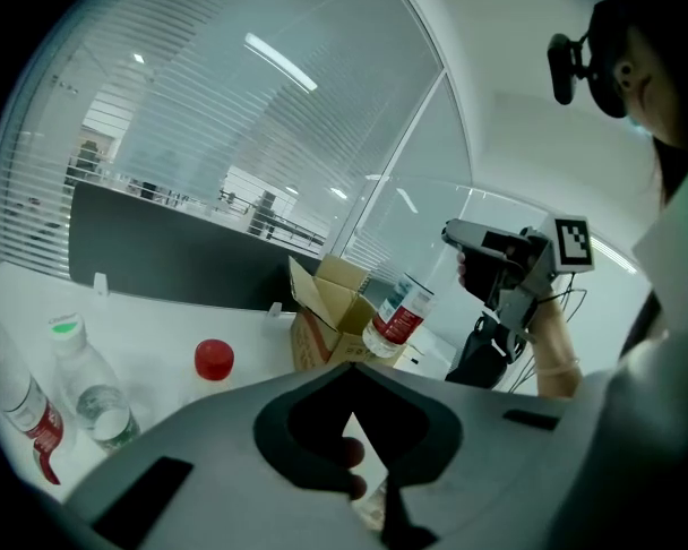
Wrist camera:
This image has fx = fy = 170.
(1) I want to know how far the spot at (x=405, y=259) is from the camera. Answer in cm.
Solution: It's 115.0 centimetres away.
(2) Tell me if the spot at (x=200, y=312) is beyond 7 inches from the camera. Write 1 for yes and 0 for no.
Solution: 1
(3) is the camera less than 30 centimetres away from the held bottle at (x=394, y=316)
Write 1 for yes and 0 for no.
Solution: 1
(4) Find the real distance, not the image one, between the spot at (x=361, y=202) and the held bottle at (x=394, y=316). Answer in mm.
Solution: Estimated: 603 millimetres.
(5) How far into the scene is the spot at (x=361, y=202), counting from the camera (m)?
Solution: Estimated at 0.705 metres.
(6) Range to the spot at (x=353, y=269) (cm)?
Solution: Approximately 58.0 centimetres.
